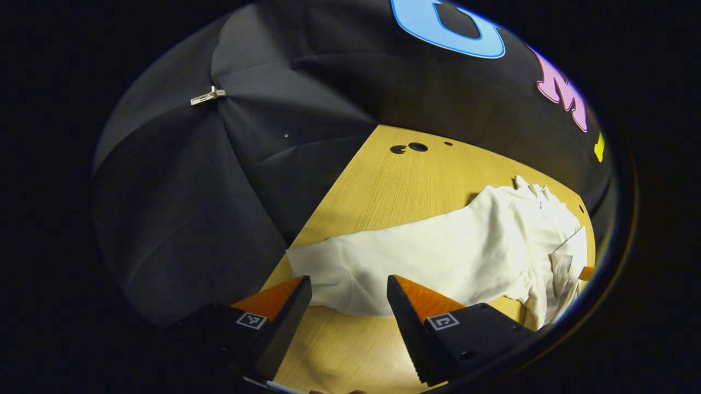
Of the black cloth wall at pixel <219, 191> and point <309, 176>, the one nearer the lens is the black cloth wall at pixel <219, 191>.
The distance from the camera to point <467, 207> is 10.6 inches.
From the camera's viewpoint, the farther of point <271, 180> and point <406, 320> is point <271, 180>.
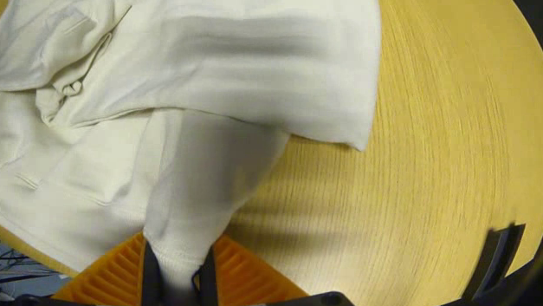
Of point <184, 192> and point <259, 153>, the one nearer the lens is point <184, 192>.
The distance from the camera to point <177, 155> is 6.7 inches.
